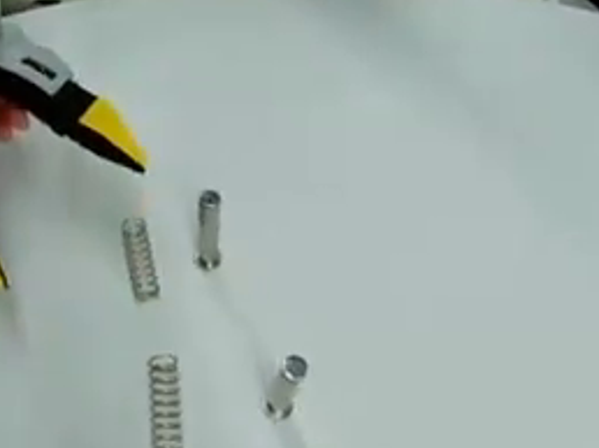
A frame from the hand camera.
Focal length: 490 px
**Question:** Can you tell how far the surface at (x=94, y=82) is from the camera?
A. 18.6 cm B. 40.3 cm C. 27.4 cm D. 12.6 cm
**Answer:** B.

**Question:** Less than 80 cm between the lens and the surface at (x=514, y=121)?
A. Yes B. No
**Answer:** A.

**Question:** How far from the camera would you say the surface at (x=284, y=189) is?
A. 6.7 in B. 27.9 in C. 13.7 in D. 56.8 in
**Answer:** C.

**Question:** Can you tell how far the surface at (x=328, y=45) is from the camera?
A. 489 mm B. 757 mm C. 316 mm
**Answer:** A.

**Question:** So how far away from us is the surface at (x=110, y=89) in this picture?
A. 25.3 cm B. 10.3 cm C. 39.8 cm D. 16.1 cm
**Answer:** C.

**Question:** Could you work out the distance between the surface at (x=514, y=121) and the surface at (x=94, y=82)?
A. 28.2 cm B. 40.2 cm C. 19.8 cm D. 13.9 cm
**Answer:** B.

